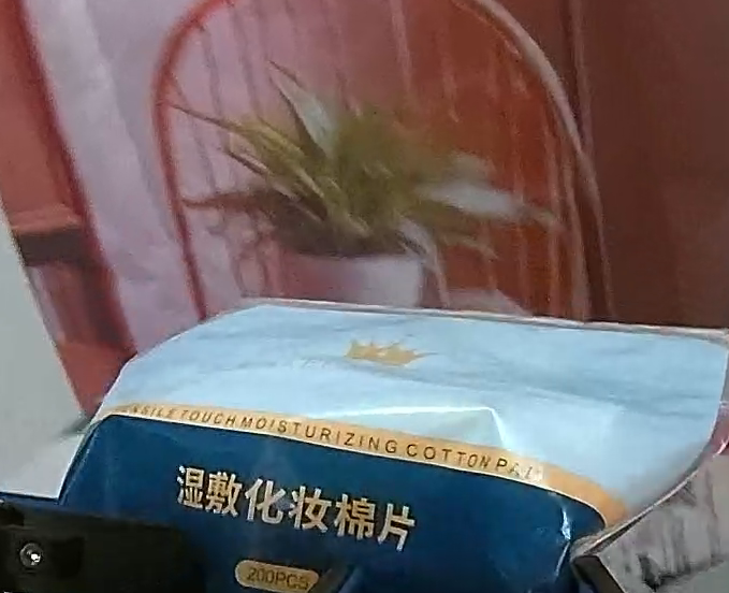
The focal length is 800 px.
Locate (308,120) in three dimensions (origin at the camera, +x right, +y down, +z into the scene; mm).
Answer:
(-48, -145, 650)

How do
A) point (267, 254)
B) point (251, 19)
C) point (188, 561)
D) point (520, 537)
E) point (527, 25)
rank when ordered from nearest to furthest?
point (520, 537), point (188, 561), point (527, 25), point (251, 19), point (267, 254)

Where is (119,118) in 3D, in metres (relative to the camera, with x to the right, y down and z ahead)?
(-0.252, -0.184, 0.779)

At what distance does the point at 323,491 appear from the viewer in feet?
0.46

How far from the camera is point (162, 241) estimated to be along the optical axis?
0.82m

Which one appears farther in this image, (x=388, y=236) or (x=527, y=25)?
(x=388, y=236)

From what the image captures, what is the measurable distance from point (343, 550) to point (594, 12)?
0.45 meters

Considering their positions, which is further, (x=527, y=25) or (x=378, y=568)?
(x=527, y=25)

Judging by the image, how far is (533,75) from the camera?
1.742 ft

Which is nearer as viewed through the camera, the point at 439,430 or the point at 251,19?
the point at 439,430

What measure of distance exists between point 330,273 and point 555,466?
1.914 ft

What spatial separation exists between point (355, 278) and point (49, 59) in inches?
17.02

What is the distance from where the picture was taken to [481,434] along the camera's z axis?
138mm

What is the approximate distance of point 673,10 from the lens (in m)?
0.46

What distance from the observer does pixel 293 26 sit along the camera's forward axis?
2.026 ft

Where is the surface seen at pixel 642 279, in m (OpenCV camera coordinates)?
(0.203, -0.015, 0.563)

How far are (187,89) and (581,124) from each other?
36.9 centimetres

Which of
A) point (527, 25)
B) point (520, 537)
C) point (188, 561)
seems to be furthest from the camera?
point (527, 25)

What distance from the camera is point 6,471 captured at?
1.26 metres

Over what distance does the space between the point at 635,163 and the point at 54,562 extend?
47.1cm

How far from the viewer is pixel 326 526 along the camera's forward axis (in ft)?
0.45

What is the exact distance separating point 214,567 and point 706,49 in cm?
44.8

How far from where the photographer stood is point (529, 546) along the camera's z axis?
123 mm
